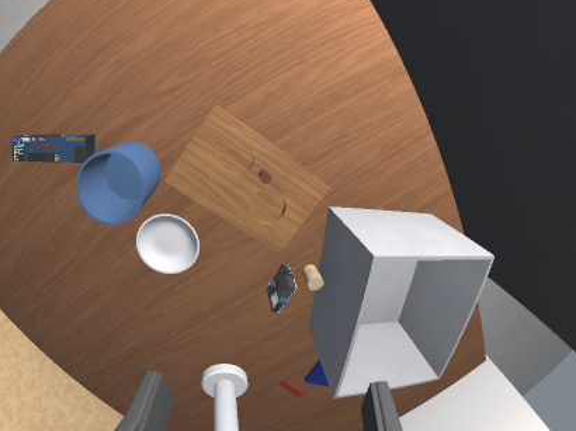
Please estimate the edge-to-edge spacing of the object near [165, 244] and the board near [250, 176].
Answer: 28 millimetres
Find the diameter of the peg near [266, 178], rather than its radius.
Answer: 14 millimetres
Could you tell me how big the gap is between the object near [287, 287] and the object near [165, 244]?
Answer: 123 millimetres
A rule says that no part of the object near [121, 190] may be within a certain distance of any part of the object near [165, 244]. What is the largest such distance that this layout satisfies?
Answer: 23 millimetres
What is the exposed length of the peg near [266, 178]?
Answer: 29 millimetres
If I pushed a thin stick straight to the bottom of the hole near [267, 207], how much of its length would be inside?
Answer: 11 millimetres
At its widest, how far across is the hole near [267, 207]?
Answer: 51 millimetres
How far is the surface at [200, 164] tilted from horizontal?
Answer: 0°
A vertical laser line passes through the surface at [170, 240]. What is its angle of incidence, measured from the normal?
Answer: 0°
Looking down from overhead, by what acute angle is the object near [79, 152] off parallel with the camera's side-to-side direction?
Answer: 10°
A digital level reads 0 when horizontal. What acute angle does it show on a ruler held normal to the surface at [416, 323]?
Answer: 0°
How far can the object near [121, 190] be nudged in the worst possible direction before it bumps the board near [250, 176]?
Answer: 8 millimetres
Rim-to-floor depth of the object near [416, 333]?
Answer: 158 millimetres
